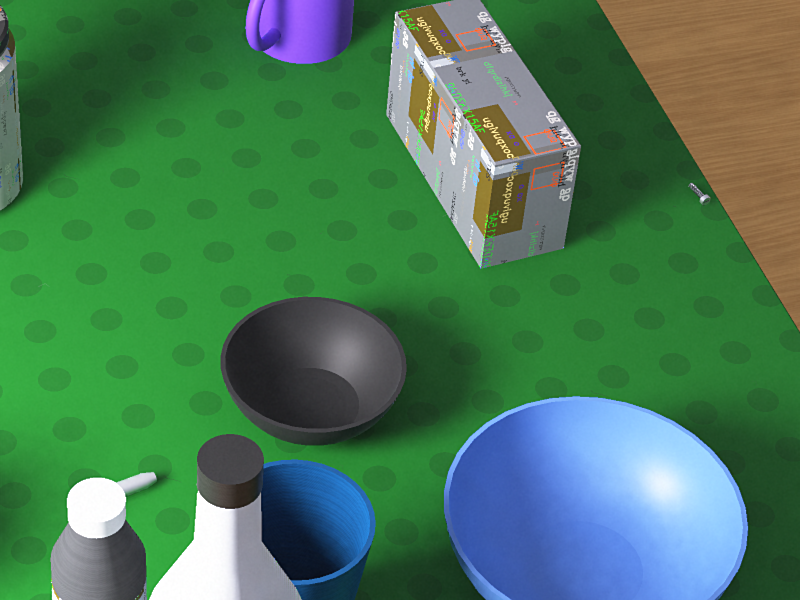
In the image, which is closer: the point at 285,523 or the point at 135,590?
the point at 135,590

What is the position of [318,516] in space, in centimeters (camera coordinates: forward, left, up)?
(129.6, 4.6, -12.3)

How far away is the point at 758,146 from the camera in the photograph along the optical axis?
292.7 cm

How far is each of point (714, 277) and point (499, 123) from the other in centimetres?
18.8

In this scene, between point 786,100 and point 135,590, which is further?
point 786,100

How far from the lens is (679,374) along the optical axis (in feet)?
4.908

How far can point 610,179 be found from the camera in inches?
64.08

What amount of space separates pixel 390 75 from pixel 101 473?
396mm

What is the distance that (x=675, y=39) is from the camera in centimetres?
307.2

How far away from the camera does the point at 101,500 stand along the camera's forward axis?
1.183 metres

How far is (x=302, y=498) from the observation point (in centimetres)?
129.1

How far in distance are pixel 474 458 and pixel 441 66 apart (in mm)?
313

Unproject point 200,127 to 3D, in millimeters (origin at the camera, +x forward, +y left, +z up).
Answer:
(1635, 144, 124)

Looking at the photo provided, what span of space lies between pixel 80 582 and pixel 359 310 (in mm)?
329

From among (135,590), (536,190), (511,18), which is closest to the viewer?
(135,590)

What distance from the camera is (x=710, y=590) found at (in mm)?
1329

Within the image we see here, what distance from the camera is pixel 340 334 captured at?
4.815 ft
